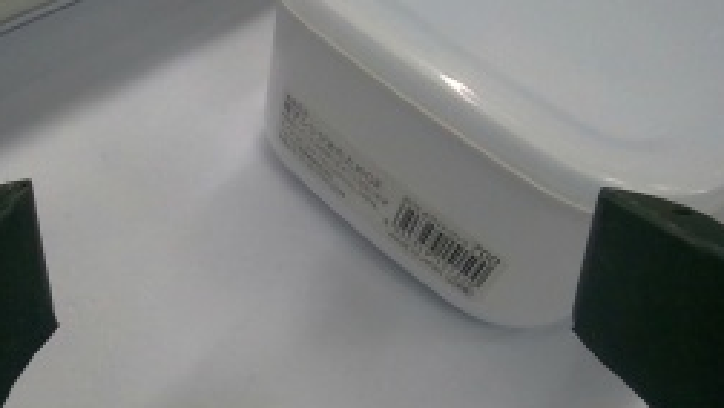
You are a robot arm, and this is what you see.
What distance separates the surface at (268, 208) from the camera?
Approximately 18 centimetres.
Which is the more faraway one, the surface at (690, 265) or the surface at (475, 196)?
My answer is the surface at (475, 196).
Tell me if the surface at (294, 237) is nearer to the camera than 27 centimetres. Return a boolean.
true
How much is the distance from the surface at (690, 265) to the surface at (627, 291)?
The distance is about 1 centimetre.
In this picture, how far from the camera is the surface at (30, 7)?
The surface at (30, 7) sits about 19 centimetres away.
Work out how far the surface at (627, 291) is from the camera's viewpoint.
The camera is 9 centimetres from the surface at (627, 291).
